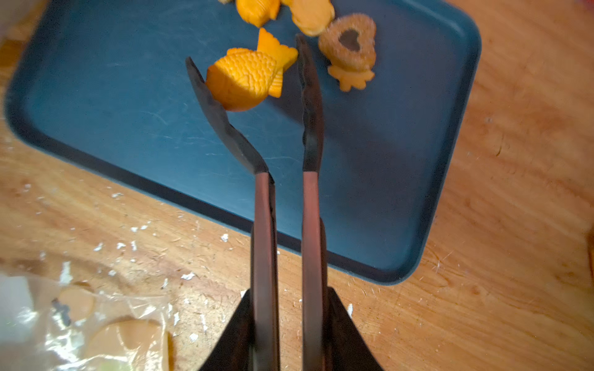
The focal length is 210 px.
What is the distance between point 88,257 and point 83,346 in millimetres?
70

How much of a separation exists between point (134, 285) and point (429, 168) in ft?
0.980

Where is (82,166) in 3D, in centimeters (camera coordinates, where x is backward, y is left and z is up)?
(-17.3, 17.4, 1.1)

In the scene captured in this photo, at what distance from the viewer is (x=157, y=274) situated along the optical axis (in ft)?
0.613

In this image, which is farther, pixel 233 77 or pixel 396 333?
pixel 396 333

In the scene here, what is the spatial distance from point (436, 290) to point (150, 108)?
32.1 centimetres

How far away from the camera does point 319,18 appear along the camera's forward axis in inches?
7.52

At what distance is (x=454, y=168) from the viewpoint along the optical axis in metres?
0.220

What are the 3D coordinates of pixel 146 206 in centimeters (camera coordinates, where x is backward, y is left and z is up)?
(-18.9, 13.1, -2.2)

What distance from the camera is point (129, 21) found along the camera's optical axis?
191 mm

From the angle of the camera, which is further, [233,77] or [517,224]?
[517,224]

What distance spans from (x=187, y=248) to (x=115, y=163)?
9.5 cm

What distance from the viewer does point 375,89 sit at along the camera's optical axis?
8.28 inches

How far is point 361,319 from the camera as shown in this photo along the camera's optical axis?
0.662ft

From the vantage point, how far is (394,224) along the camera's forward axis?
205mm

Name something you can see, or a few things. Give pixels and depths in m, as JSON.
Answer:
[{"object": "heart cookie", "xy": [349, 42], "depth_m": 0.184}, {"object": "orange fish cookie", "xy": [244, 80], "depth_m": 0.122}]

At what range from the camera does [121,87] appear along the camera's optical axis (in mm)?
187

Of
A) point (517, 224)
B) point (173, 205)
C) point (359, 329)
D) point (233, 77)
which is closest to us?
point (233, 77)
